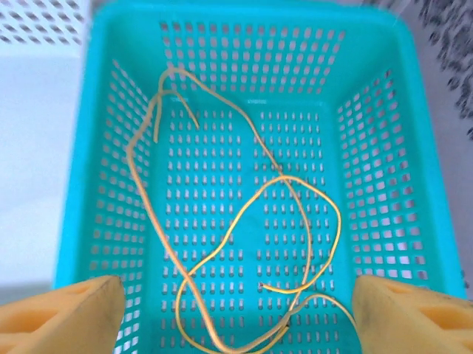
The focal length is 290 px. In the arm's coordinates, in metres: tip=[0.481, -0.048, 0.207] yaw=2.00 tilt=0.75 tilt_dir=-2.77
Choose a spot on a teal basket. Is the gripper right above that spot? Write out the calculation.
Teal basket: pixel (244, 11)
Going straight down, the gripper lands at: (226, 275)
Gap right in the picture ≈ 0.011 m
Gap up in the picture ≈ 0.209 m
Picture right, in the arm's axes = (cos(yaw), sin(yaw)) = (cos(2.00), sin(2.00)) = (-0.416, 0.909)
Picture up, in the arm's axes = (-sin(yaw), cos(yaw)) = (-0.909, -0.416)
Move = gap right · picture right + gap up · picture up = 0.011 · (-0.416, 0.909) + 0.209 · (-0.909, -0.416) = (-0.195, -0.077) m
Target = tip + move = (0.481, -0.048) + (-0.195, -0.077) = (0.286, -0.125) m
Length of the move = √((-0.195)² + (-0.077)²) = 0.210 m
Lined up (within 0.02 m)? 0.210 ≥ 0.02, so no
